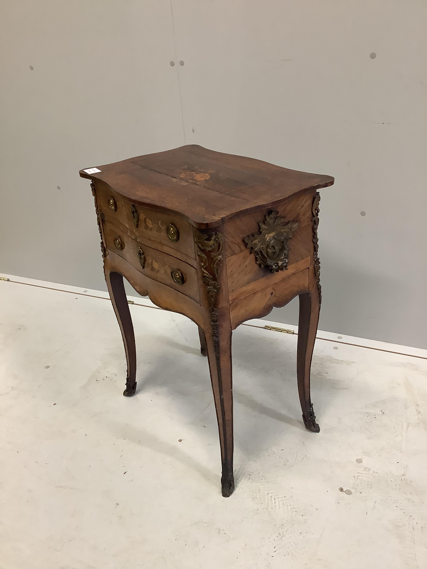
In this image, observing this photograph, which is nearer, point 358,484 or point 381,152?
point 358,484

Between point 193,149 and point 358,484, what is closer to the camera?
point 358,484

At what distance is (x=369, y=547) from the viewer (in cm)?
119

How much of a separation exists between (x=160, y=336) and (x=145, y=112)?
935 mm

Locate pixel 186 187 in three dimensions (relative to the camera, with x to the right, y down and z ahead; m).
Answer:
(-0.07, -0.25, 1.27)

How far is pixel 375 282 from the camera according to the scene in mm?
1831

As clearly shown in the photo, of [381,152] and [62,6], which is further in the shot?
[62,6]

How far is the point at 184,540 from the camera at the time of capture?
1.25 meters

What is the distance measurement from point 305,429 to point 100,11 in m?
1.73

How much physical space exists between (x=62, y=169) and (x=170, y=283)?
1.36 m

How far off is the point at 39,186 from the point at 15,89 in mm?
457

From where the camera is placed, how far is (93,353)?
2.07 m

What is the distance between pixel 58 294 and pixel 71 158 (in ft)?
2.36

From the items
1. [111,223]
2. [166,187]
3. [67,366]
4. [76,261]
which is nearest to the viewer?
[166,187]

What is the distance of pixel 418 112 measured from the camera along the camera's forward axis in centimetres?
154

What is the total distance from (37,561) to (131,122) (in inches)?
63.5

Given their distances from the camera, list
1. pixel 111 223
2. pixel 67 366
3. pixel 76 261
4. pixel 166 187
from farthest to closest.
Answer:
pixel 76 261 → pixel 67 366 → pixel 111 223 → pixel 166 187

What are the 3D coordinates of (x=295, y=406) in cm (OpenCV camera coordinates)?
(27, 41, 167)

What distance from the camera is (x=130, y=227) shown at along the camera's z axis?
137 cm

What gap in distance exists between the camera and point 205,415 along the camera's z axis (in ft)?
5.48

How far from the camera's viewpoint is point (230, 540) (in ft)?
4.07

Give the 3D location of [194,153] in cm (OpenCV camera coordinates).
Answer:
(-6, -41, 157)

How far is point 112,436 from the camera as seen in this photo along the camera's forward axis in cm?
162
